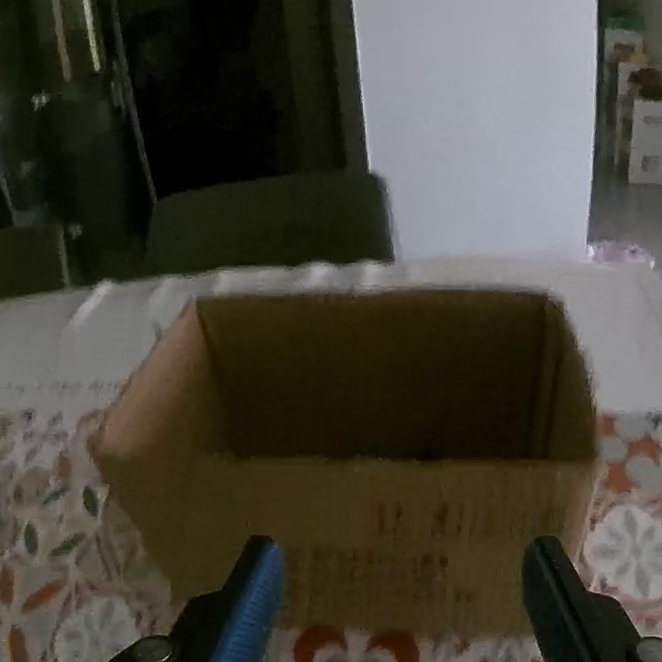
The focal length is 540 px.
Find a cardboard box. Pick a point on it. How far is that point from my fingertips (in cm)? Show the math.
Where the fingertips would meet: at (407, 550), depth ≈ 12.9 cm
Cardboard box: at (402, 437), depth ≈ 38.3 cm
Forward = object depth - fingertip depth = 38.3 - 12.9 = 25.4 cm
Right of the fingertips ≈ -0.2 cm
Down from the fingertips ≈ -1.2 cm
Straight-line distance = sqrt(forward^2 + right^2 + down^2) = sqrt(25.4^2 + (-0.2)^2 + (-1.2)^2) = 25.4 cm
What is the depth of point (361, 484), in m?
0.206
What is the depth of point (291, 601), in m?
0.284
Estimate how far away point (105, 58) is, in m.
1.188
